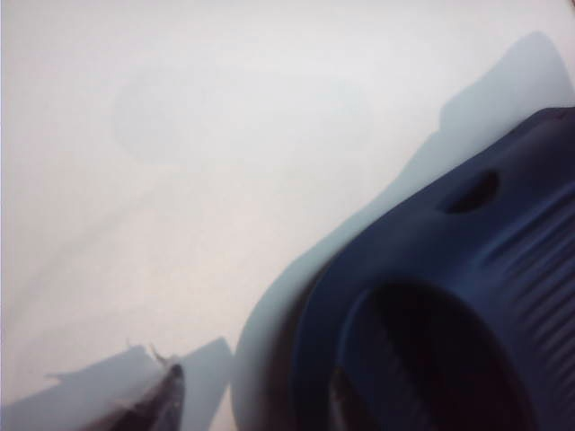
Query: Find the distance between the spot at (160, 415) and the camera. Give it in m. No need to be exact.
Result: Around 0.08m.
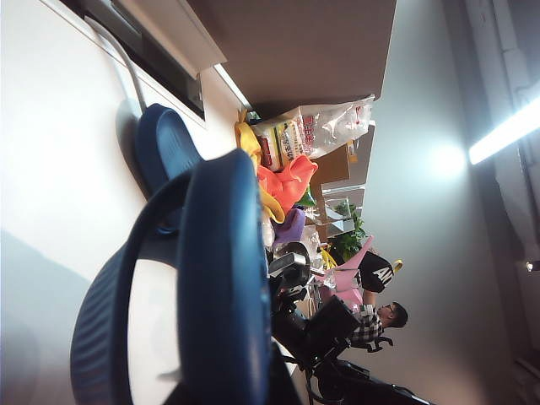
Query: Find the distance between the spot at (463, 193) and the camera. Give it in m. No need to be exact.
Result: Around 4.13m.
